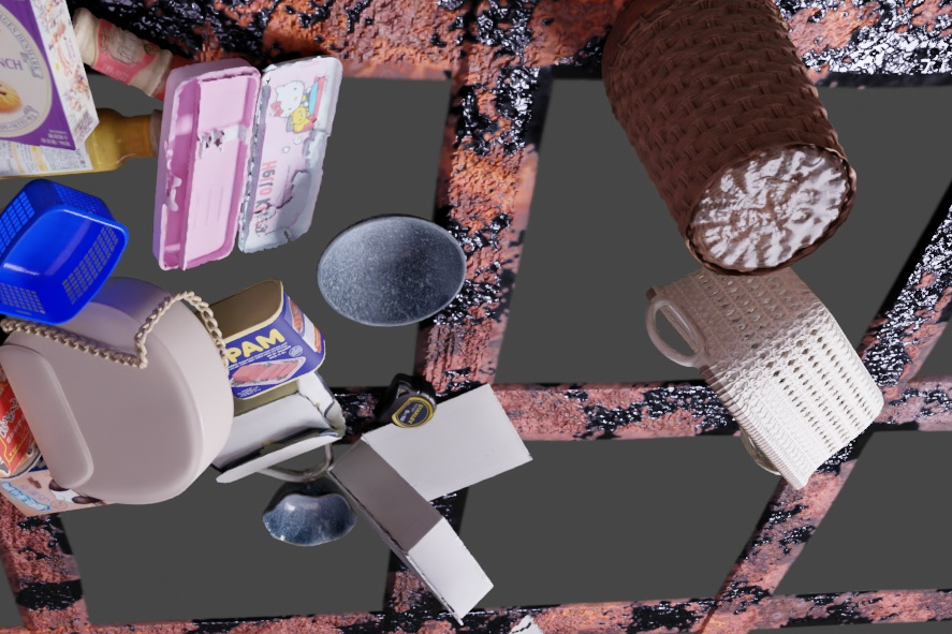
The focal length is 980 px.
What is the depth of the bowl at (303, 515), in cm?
117.8
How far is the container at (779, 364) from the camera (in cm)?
97.9
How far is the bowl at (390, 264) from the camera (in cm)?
91.6
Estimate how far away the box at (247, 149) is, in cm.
82.5
